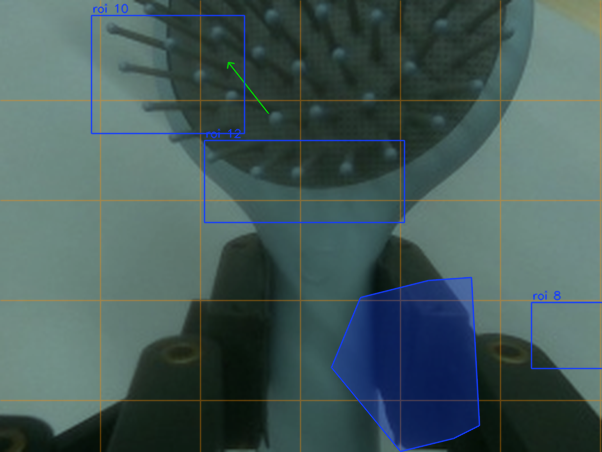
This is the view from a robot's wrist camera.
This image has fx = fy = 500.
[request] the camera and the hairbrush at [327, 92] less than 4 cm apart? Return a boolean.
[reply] False
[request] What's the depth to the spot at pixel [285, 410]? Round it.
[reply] Its depth is about 9 cm.
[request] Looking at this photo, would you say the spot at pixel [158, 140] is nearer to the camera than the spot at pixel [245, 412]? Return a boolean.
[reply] False
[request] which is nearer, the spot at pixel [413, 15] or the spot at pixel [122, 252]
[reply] That's the spot at pixel [413, 15].
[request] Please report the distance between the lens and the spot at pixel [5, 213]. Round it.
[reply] It's roughly 20 cm from the lens.
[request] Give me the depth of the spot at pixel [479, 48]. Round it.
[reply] Looks like 8 cm.
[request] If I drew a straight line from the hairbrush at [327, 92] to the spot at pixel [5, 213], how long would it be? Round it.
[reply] Approximately 17 cm.
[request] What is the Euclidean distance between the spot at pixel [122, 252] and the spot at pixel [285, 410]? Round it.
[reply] My estimate is 13 cm.
